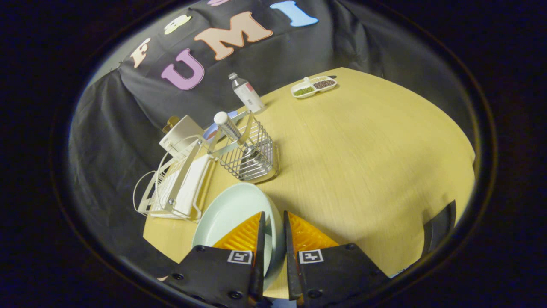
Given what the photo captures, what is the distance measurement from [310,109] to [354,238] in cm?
32.7

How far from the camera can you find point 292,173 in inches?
8.68

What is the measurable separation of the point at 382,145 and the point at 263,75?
717mm

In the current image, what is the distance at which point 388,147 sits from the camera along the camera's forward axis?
0.163 m

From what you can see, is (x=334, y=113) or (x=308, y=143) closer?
(x=308, y=143)

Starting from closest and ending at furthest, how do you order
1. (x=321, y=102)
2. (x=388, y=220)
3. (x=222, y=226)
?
(x=388, y=220) → (x=222, y=226) → (x=321, y=102)

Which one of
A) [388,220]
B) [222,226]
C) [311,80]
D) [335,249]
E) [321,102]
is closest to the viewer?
[335,249]

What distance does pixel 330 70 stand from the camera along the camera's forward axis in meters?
0.519

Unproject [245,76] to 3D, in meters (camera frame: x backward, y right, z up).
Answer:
(-0.629, -0.174, 0.522)

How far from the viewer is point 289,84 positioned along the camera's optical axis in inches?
22.45

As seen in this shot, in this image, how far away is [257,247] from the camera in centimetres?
8.0

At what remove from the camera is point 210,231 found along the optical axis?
193mm

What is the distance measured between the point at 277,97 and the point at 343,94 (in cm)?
27.5

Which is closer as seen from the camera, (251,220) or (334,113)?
(251,220)

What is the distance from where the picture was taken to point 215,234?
0.608 feet

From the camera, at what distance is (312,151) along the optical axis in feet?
0.765

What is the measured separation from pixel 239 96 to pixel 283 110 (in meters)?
0.169

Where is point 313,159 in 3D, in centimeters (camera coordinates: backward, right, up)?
(-21.9, 5.8, 0.0)

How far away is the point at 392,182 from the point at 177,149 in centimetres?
66.3

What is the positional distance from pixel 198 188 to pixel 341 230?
306mm

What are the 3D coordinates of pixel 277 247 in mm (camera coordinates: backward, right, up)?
(-85, 0, -75)

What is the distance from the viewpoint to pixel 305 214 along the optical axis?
6.45 inches

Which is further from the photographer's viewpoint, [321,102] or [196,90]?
[196,90]
